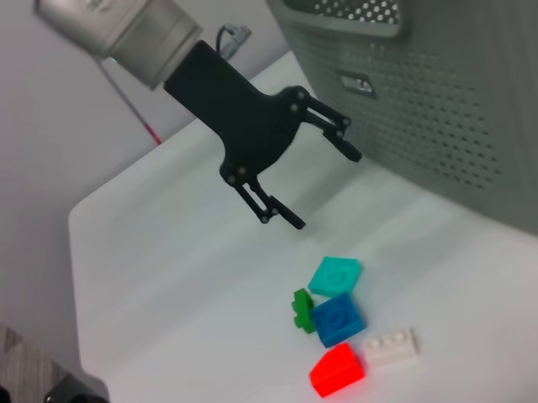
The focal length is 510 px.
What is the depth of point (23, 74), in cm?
72.2
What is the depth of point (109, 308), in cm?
54.1
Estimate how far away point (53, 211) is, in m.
0.819
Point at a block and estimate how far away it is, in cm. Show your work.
Location: (335, 274)
Edge pixels: (329, 297), (340, 257)
Apparent size = √((340 − 329)² + (297 − 257)²) = 41 px
Actual size ≈ 3.4 cm
Depth = focal length × actual size ÷ apparent size = 510 × 3.4 ÷ 41 = 42.3 cm
